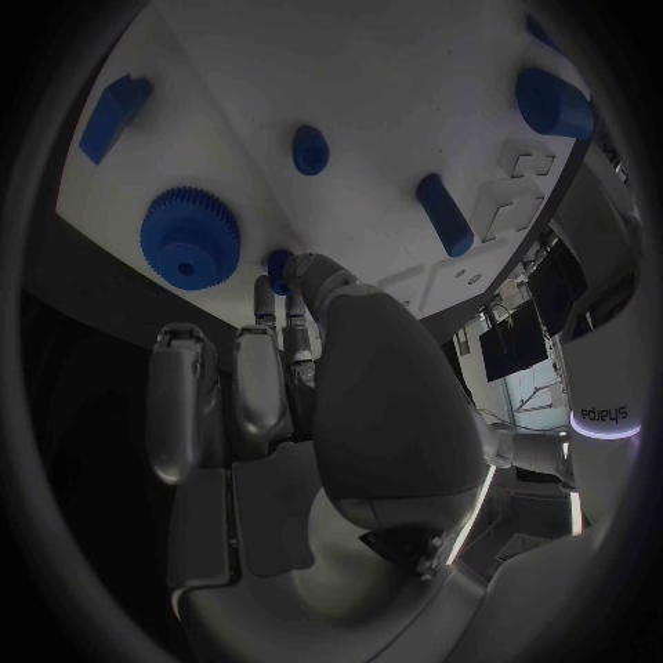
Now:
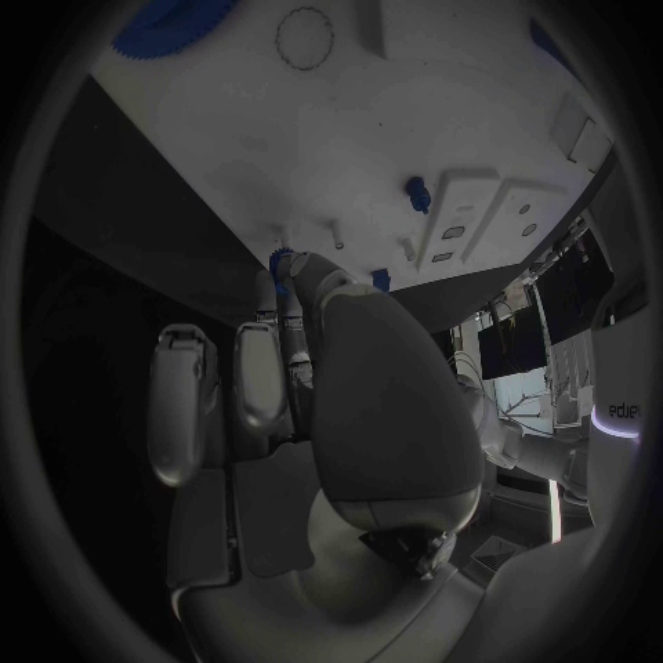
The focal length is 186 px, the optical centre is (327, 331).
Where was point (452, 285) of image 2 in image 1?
[423, 323]
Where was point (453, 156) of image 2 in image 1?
[383, 272]
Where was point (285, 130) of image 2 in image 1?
[274, 296]
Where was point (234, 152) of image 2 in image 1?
[248, 307]
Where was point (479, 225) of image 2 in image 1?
[425, 292]
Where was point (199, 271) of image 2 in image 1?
[228, 353]
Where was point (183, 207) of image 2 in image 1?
[218, 328]
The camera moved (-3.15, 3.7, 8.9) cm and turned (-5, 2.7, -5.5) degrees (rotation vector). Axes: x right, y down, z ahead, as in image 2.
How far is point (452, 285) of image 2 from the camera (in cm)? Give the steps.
In image 1: (423, 323)
Lens distortion: too large to triangulate
Depth by eye ≈ 27.6 cm
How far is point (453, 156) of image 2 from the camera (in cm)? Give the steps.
In image 1: (383, 272)
Lens distortion: too large to triangulate
Depth by eye ≈ 8.6 cm
